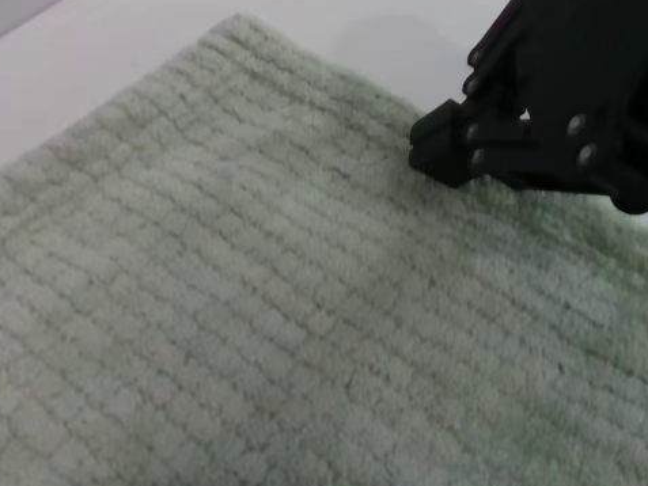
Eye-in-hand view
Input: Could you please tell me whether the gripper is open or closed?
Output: It looks closed or nearly closed.
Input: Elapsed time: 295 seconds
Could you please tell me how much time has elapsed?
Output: 295 seconds
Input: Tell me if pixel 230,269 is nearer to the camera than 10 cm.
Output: No
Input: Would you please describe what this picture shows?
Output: A black gripper reaches in from the upper right over a pale green, textured towel lying on a white surface.
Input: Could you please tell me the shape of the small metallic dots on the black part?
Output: Round
